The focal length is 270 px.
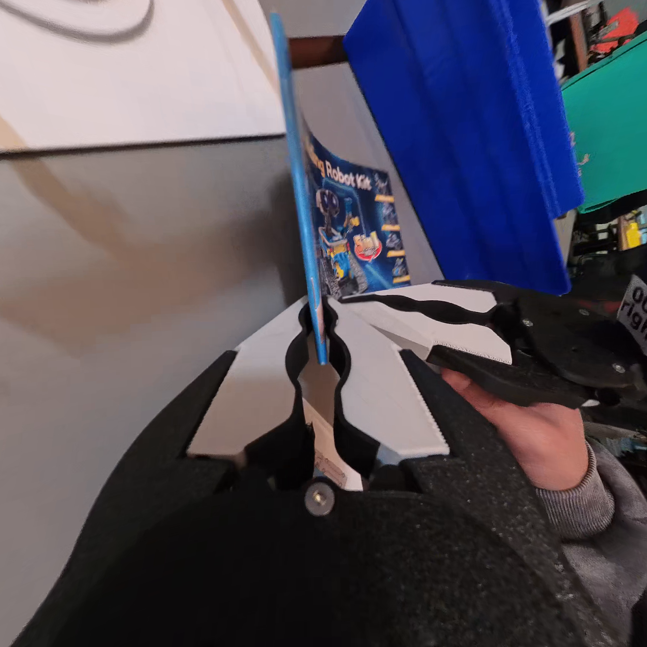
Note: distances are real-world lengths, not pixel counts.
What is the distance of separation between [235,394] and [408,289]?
0.14 metres

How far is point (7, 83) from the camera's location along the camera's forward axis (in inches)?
3.94

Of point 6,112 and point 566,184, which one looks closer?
point 6,112

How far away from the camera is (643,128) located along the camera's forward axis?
783mm

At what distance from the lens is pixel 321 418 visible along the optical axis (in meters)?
0.18

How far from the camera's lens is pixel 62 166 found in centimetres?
11.1

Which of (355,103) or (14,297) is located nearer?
(14,297)

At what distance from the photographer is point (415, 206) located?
0.896ft

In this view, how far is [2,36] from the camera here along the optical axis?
0.10m

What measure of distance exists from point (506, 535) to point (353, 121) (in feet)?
0.92

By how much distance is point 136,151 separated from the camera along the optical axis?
128 mm

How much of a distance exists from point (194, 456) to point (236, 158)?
162 millimetres

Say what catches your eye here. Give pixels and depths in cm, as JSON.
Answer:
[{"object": "blue bin", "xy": [455, 140], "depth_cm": 21.7}, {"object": "grey table", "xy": [140, 245], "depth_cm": 12.5}, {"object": "thin blue booklet", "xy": [353, 224], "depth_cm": 21.3}, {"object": "teal box", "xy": [612, 122], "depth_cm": 80.7}]

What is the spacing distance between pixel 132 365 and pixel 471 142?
0.27m

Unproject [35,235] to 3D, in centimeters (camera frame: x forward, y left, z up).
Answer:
(10.4, 11.0, 3.4)

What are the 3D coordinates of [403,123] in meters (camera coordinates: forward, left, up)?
(0.234, -0.069, 0.173)

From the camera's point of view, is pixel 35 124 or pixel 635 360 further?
pixel 635 360

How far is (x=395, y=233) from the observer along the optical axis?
25.0 centimetres
